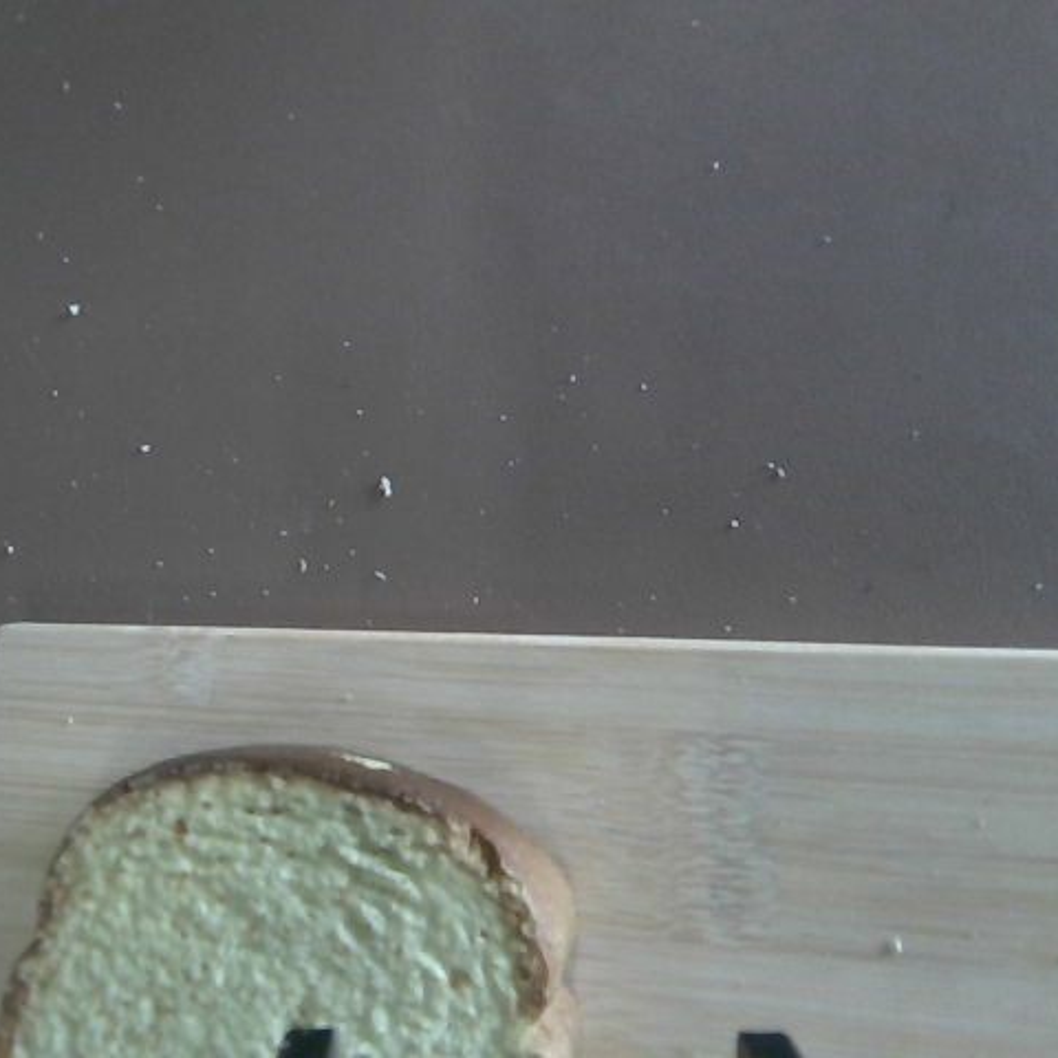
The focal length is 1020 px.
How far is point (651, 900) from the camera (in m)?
0.195
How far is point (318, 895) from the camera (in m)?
0.190
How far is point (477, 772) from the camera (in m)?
0.206
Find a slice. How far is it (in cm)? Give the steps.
Pixel: (252, 893)
Endpoints: (45, 902), (569, 902)
Size in the image = 569 - 45 = 524 px
True size ≈ 10.4 cm
Distance from the camera = focal length · true size / size in the image = 1020 · 10.4 / 524 = 20.2 cm
